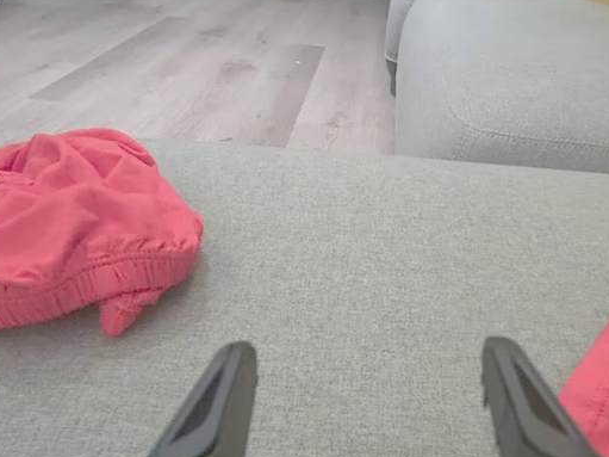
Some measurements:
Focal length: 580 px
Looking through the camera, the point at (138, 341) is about 266 mm away.
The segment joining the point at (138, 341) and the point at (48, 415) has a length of 49 mm.
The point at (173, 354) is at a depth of 257 mm.
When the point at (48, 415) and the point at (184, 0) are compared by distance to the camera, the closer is the point at (48, 415).
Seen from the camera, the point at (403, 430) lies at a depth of 219 mm.
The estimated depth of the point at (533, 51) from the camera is 894 mm.
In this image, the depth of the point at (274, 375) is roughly 245 mm.
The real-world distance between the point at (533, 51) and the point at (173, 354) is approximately 821 mm.
